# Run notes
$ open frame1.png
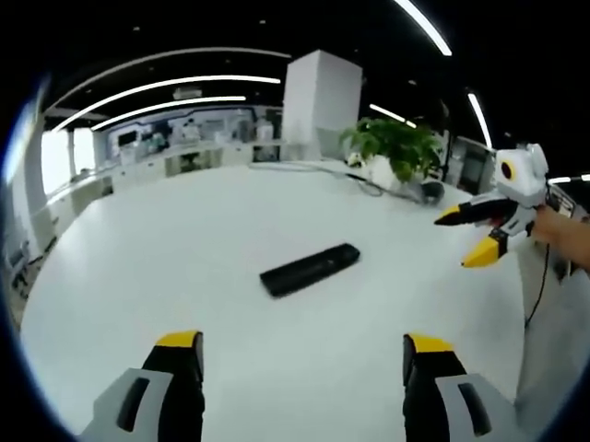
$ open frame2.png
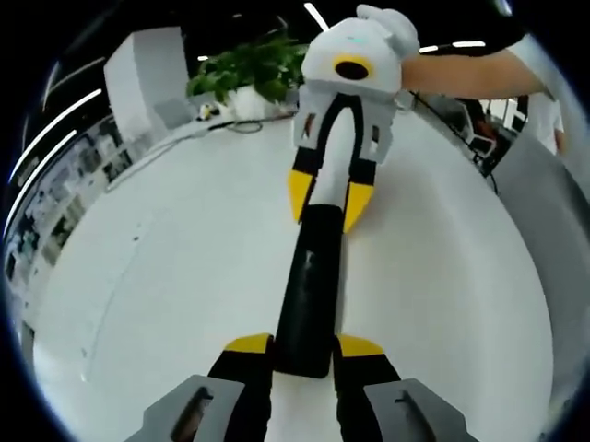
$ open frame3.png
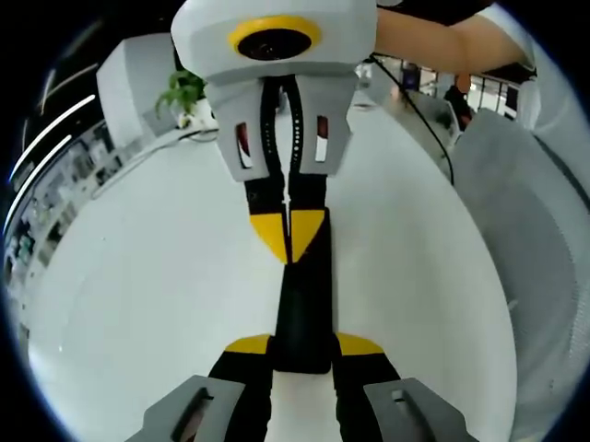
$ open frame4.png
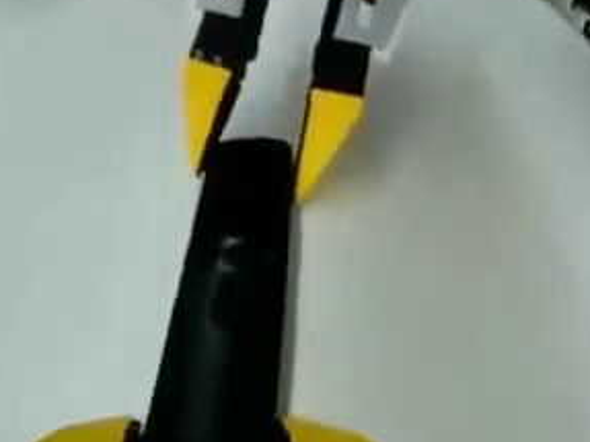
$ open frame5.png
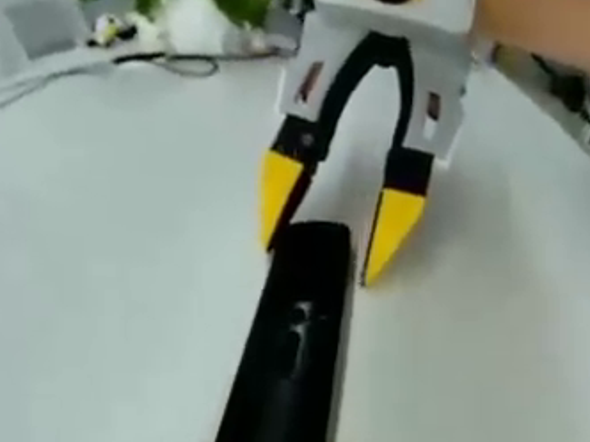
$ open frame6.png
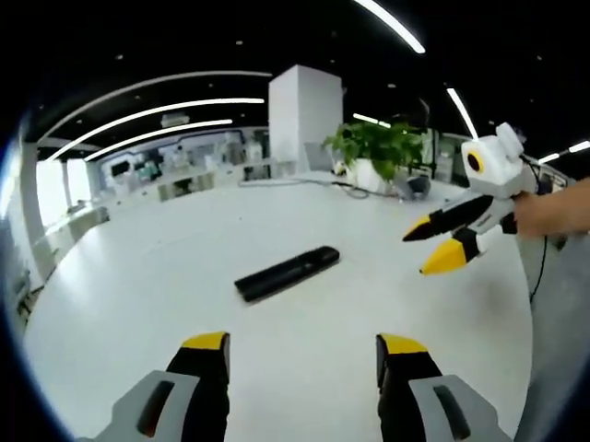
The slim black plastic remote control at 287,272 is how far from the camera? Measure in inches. 9.6 in
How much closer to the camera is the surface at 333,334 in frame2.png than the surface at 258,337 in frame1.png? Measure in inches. 2.3 in
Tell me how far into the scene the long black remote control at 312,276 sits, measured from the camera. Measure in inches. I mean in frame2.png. 5.2 in
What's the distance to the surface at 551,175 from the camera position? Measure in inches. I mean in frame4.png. 8.6 in
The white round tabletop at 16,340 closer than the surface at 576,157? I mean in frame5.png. yes
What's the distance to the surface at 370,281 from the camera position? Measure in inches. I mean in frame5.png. 7.5 in
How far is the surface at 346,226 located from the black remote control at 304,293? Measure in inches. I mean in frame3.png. 3.5 in
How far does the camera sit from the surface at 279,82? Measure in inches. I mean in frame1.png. 145.4 in
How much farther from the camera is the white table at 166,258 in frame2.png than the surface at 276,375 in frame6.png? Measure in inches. 2.6 in
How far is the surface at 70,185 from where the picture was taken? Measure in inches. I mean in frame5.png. 10.5 in
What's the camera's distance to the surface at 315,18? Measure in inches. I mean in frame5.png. 7.4 in
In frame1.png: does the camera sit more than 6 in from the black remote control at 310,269 yes
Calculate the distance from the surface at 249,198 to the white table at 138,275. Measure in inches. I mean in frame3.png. 7.5 in
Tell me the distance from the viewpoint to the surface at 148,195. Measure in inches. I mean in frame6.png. 69.7 in
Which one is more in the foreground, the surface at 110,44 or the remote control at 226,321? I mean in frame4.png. the remote control at 226,321
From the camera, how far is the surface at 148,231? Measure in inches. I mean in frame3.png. 8.8 in
